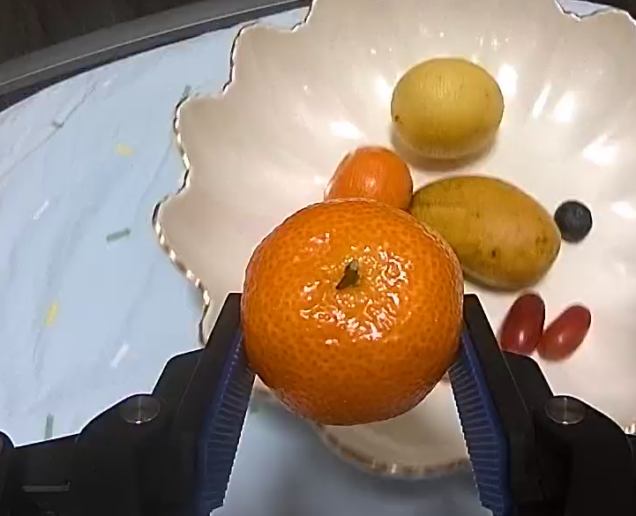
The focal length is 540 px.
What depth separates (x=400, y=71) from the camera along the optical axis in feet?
1.015

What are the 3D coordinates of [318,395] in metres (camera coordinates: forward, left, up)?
(0.100, 0.000, -0.026)

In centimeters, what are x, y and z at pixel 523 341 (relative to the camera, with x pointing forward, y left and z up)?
(22.6, -8.9, -3.9)

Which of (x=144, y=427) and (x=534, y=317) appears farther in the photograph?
(x=534, y=317)

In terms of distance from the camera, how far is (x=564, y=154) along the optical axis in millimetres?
291

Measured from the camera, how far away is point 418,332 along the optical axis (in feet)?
0.322

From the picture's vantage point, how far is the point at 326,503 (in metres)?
0.218

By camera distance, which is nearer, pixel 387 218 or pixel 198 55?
pixel 387 218

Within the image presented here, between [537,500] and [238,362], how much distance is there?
0.059 meters

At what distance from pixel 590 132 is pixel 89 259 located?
299 mm

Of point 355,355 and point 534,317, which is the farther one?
point 534,317

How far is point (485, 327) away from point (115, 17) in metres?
0.503

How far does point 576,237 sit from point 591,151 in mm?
64

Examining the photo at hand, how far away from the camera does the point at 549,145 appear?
0.969 ft

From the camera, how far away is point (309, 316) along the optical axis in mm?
97

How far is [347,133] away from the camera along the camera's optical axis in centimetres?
30.6

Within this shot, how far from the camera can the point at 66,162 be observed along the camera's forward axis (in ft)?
1.062
